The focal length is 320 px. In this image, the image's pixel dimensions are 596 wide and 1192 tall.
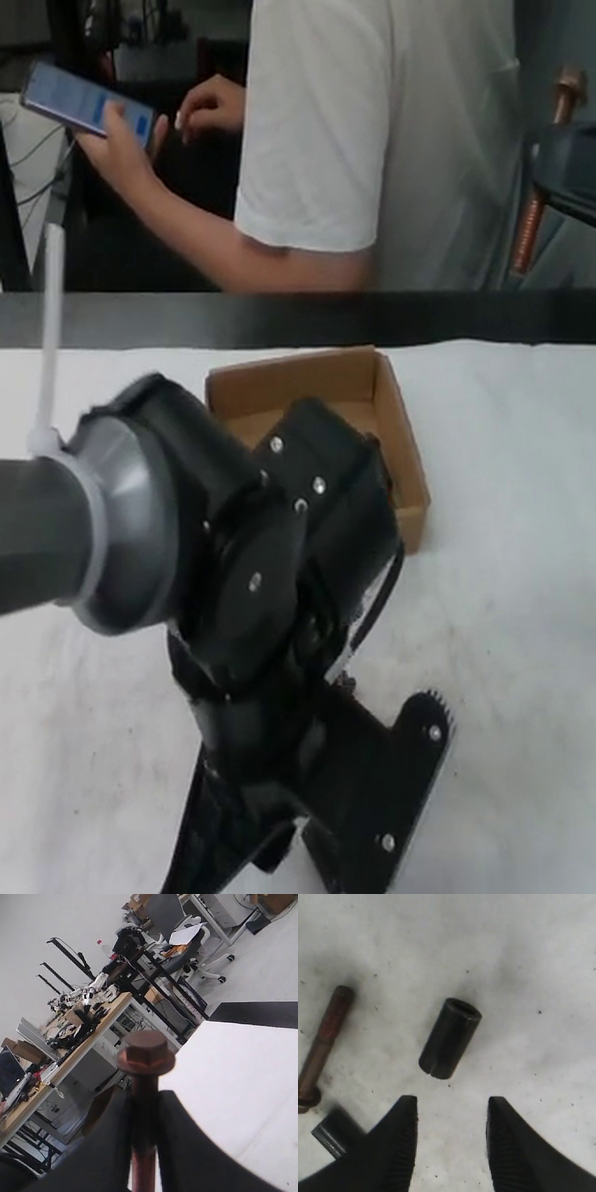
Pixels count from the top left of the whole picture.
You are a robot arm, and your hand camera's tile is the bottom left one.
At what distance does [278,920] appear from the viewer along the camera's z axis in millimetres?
3069

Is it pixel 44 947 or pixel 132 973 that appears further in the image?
pixel 44 947

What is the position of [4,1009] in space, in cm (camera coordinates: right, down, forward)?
(-214.1, -50.3, 470.0)

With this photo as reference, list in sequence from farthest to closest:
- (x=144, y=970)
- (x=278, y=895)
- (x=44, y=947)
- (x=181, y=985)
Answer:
(x=44, y=947) → (x=278, y=895) → (x=181, y=985) → (x=144, y=970)

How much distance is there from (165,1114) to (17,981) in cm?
506.9

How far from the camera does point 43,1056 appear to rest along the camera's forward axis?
88.61 inches

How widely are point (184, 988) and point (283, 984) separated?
85.0 centimetres

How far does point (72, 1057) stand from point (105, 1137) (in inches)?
71.74

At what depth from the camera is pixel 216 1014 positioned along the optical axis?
0.870 metres

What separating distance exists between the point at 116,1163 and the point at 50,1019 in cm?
501.8

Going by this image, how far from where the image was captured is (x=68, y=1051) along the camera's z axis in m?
1.950

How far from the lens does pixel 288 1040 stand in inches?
23.02

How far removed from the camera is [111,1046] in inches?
141.78

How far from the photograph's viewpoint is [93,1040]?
6.209 ft

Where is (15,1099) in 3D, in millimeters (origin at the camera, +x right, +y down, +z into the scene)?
(-841, 355, 2029)

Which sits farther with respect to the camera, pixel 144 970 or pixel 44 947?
pixel 44 947

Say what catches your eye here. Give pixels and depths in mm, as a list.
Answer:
- copper-coloured bolt (143, 1056): 97 mm

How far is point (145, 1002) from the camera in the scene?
219.8cm
